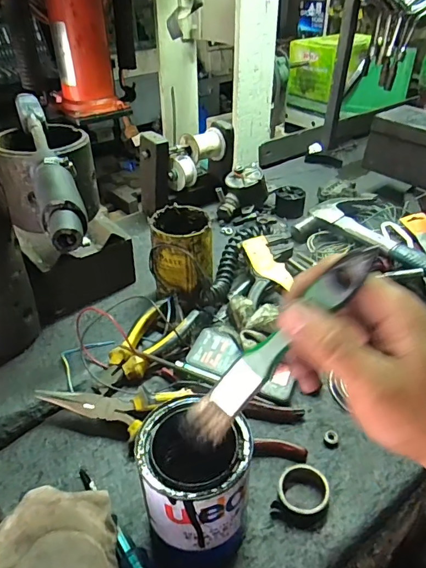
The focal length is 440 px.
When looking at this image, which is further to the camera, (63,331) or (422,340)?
(63,331)

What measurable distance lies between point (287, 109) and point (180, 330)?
1397 millimetres

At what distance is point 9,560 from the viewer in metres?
0.350

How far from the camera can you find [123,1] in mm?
879

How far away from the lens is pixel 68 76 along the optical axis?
0.858 metres

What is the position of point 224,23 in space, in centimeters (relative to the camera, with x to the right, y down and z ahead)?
(3.0, -65.4, 109.6)

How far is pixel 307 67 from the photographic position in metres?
1.610

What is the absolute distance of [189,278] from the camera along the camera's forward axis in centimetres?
54.1

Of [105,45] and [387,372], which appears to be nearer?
[387,372]

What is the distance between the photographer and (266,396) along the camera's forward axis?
453mm

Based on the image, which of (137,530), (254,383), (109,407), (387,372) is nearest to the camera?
(387,372)

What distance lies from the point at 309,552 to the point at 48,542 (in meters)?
0.203

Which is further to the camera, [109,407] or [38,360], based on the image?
[38,360]

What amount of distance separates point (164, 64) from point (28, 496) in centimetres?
108.9

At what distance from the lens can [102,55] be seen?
858mm

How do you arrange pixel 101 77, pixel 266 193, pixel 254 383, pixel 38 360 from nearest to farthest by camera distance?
pixel 254 383, pixel 38 360, pixel 266 193, pixel 101 77

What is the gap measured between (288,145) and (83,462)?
2.658 ft

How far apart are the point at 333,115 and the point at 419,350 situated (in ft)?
2.885

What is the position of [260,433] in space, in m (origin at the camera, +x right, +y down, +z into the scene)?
(0.048, 0.150, 0.446)

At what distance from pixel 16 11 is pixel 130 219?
40.9 cm

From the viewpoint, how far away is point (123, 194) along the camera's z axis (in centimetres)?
106.4

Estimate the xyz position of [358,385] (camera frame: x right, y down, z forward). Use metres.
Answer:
(0.074, 0.052, 0.224)

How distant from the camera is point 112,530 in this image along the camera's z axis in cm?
35.3
